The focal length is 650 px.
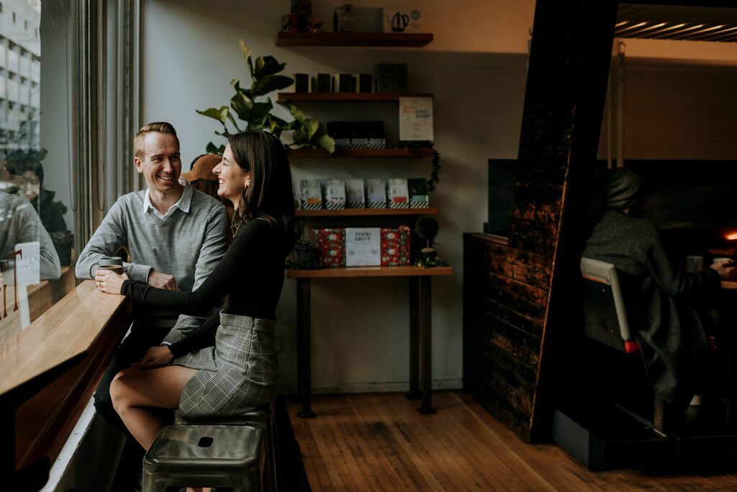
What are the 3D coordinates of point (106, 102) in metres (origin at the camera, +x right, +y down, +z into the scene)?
(-1.44, -0.79, 3.58)

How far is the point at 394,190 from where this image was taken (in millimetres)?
4277

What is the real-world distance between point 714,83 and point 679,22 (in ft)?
3.16

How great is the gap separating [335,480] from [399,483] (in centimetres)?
30

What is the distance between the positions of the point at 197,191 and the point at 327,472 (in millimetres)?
1502

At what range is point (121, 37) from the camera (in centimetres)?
395

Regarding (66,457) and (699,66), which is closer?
(66,457)

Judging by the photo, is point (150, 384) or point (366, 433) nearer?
point (150, 384)

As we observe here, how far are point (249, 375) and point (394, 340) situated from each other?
2.64m

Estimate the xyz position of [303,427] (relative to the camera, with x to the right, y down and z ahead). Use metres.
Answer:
(-0.39, 1.07, 3.85)

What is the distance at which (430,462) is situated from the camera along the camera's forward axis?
3.30 meters

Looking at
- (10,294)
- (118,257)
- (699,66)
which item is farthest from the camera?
(699,66)

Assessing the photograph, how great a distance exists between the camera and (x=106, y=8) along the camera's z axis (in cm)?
362

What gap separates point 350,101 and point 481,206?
1.17m

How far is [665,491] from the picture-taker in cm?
291

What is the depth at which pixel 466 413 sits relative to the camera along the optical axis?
13.4 feet

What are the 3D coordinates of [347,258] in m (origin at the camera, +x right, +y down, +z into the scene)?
(-0.14, 0.08, 4.16)

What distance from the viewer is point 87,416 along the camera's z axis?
2648 millimetres

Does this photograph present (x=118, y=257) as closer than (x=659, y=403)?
Yes

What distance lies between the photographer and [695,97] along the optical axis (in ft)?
15.7

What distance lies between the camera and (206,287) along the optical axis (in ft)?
6.58

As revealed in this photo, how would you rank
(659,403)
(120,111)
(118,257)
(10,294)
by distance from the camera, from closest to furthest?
(10,294)
(118,257)
(659,403)
(120,111)

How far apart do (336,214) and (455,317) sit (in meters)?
1.18
